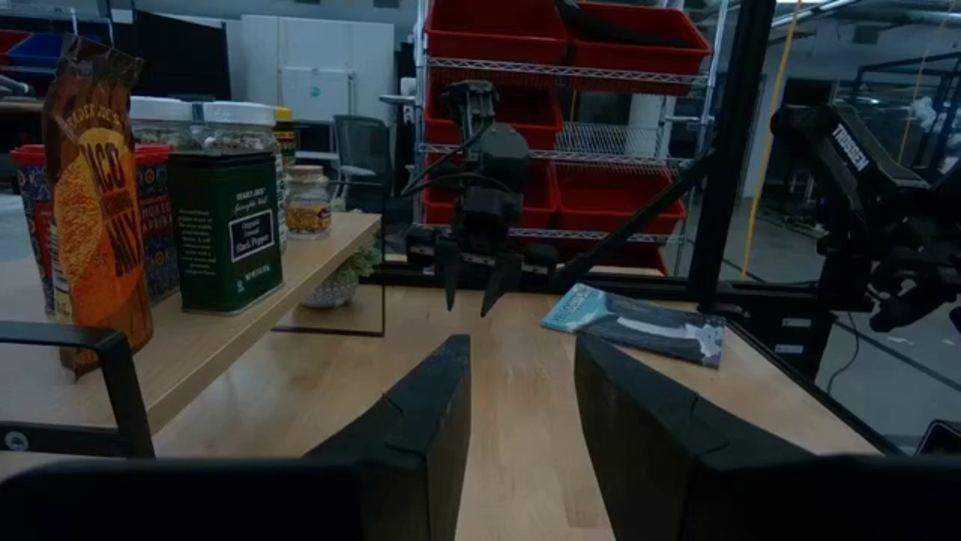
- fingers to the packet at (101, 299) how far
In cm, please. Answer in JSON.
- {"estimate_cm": 18.0}
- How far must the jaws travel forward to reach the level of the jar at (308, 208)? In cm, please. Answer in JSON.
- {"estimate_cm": 30.2}
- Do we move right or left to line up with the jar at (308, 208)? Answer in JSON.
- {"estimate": "left"}
